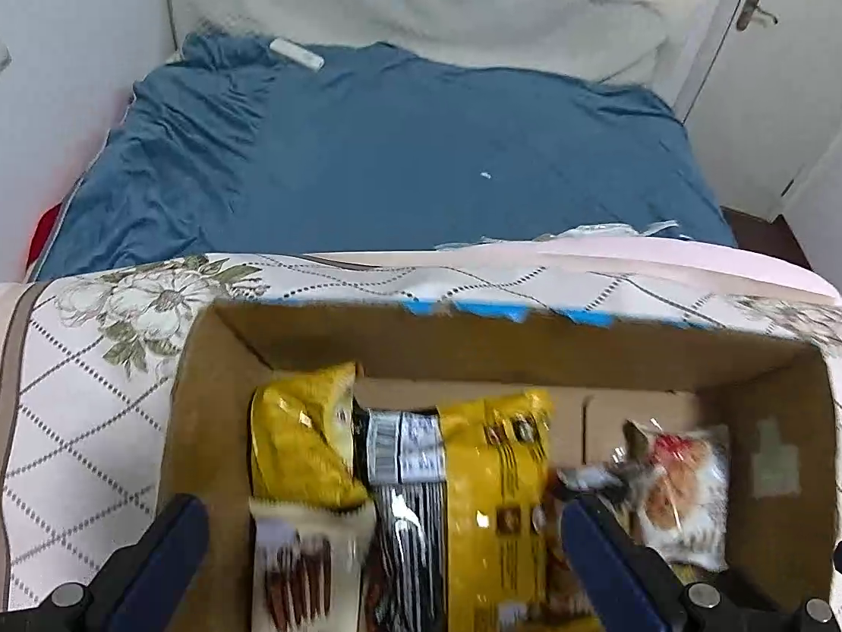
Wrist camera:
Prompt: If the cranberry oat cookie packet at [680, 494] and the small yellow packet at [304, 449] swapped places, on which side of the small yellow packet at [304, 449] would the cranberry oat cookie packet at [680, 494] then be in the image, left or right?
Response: Left

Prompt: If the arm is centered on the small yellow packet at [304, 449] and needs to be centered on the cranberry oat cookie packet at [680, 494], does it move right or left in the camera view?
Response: Right

